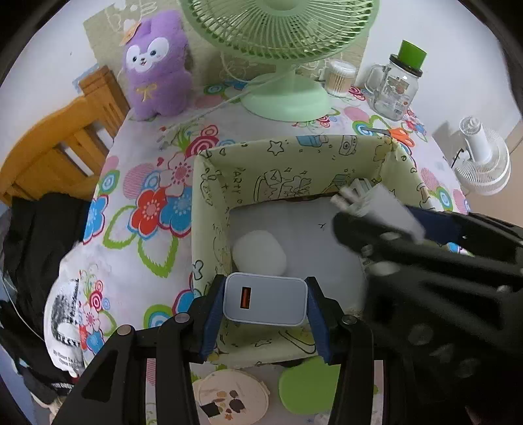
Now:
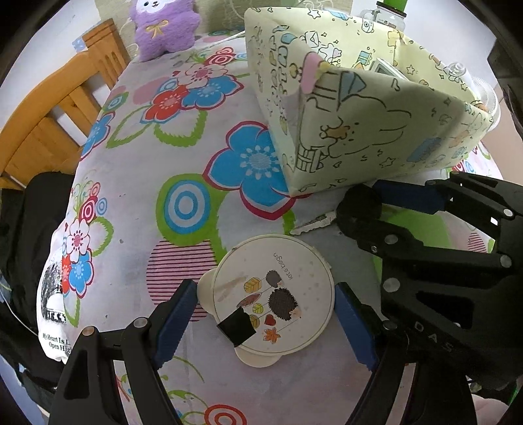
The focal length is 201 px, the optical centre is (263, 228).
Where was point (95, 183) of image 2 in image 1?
[98, 280]
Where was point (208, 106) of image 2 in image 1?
[179, 231]
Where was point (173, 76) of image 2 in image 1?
[157, 167]
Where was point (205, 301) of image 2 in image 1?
hidden
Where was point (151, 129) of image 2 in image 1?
[136, 243]
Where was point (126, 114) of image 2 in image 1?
[117, 208]
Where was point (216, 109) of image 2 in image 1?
[185, 238]
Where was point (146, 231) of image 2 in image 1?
hidden
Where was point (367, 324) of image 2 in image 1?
on the gripper
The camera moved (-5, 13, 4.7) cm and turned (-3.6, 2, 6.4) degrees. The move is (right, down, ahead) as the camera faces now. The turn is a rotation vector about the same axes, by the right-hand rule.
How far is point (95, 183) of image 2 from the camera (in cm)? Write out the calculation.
Match in image 1: (98, 280)
Lens distortion: too large to triangulate
Estimated depth ≈ 15.1 cm
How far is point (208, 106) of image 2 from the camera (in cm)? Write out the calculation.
Match in image 1: (179, 231)
Lens distortion: too large to triangulate
Estimated depth ≈ 17.8 cm
